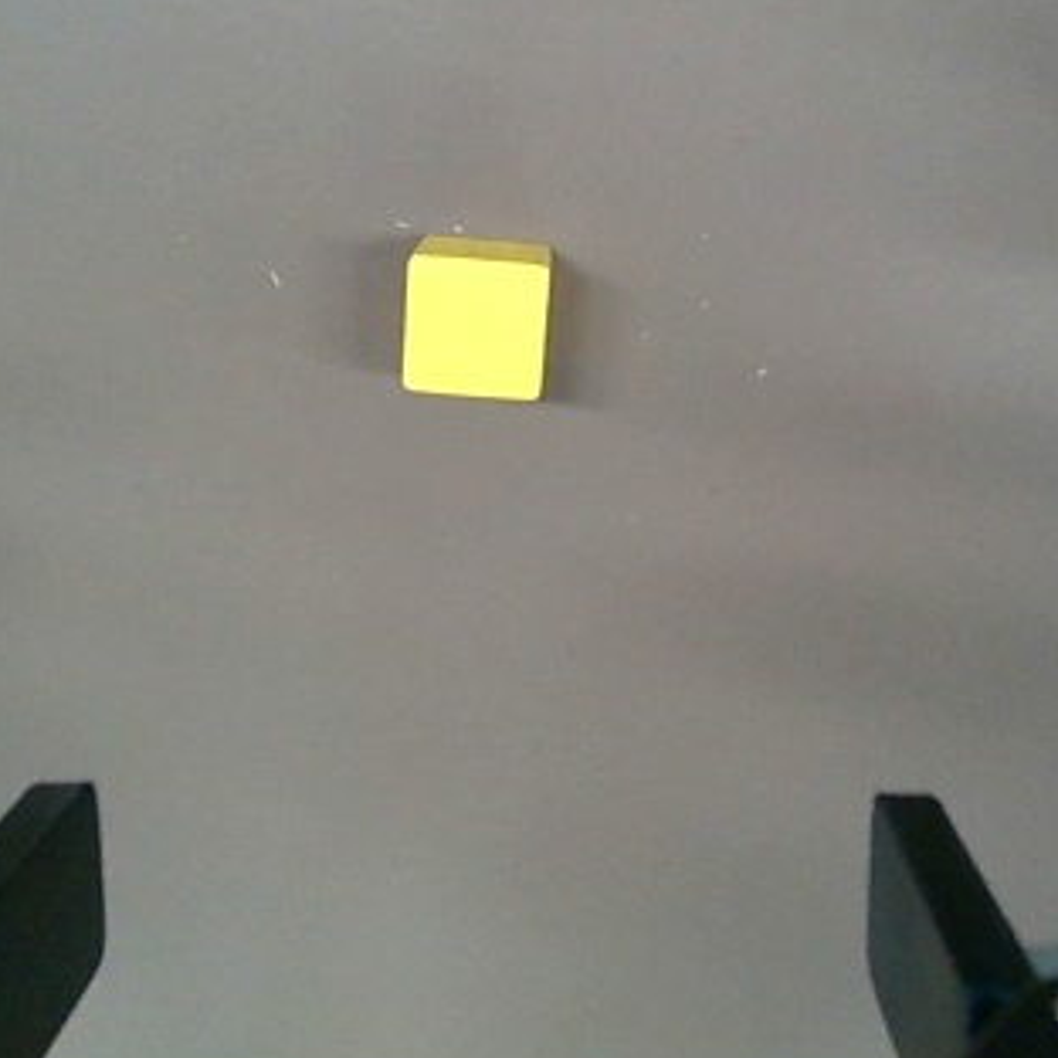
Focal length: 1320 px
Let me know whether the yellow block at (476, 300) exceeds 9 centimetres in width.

no

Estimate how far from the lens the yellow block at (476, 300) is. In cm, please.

approx. 46.3 centimetres

